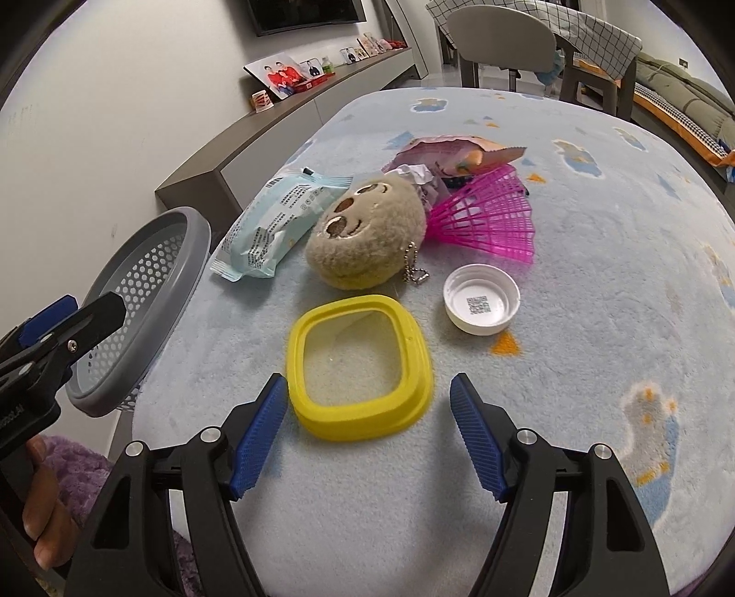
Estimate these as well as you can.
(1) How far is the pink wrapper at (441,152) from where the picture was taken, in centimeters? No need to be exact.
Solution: 16 cm.
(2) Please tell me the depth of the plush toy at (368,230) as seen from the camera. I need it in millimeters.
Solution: 134 mm.
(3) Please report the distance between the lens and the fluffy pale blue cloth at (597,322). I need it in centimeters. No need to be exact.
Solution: 12 cm.
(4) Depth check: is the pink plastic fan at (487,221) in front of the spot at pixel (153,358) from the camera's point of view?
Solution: Yep.
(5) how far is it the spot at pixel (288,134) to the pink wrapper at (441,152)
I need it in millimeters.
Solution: 785 mm.
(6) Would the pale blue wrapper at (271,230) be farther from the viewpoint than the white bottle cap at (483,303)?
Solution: Yep.
